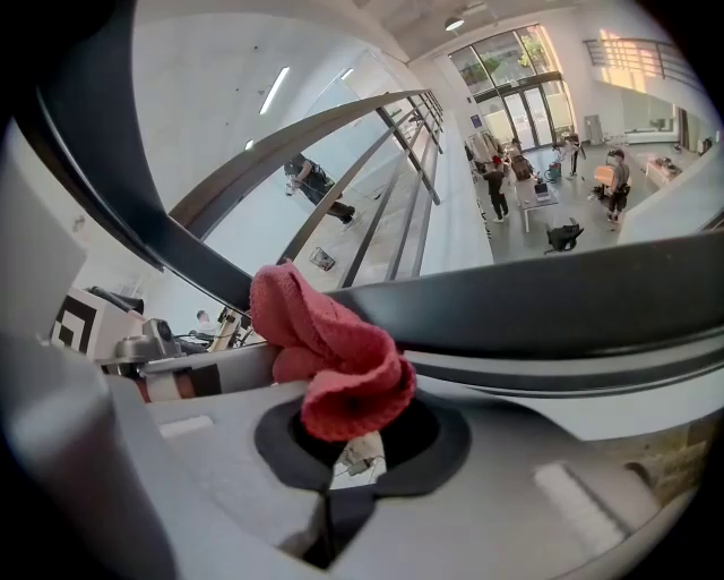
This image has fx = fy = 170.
Q1. Can you see whether pixel (492,229) or pixel (260,179) is farther from the camera? Answer in JSON.
A1. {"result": "pixel (492,229)"}

Q2. Pixel (449,250) is how far from the camera (feet)? Answer in JSON.
A2. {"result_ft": 3}

Q3. Estimate, in the real 3D scene, the distance from pixel (260,179) to pixel (514,228). Measure in feet. Answer in JSON.
A3. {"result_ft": 16}

Q4. Please compute the straight-line distance between pixel (491,192) and pixel (492,229). Measure in feet. Answer in JSON.
A4. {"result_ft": 3}

Q5. Check: pixel (278,134) nearer than 0.4 feet to camera? Answer in JSON.
A5. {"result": false}

Q6. Need depth of pixel (491,192) from the camera. Measure in feet. Answer in JSON.
A6. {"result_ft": 10}

